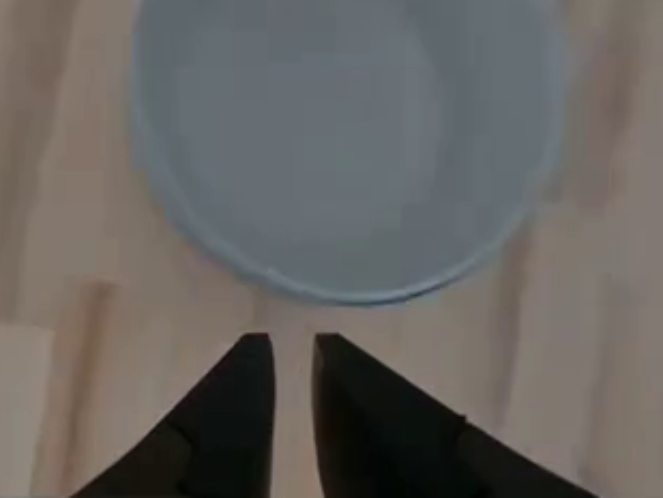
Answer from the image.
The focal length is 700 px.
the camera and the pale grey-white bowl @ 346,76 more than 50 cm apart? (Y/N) N.
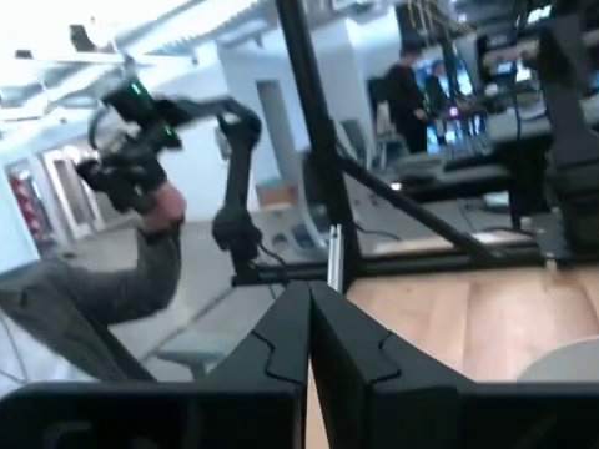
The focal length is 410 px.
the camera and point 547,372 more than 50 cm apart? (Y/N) N.
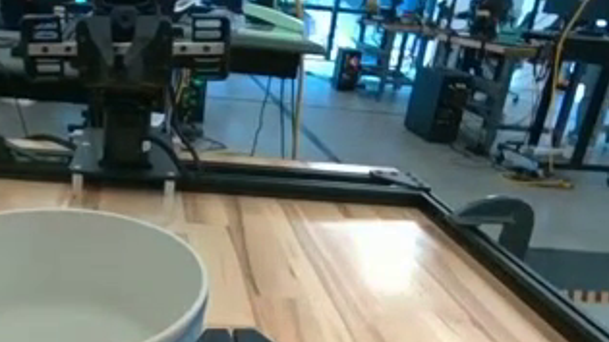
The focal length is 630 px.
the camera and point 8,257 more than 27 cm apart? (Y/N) Y.
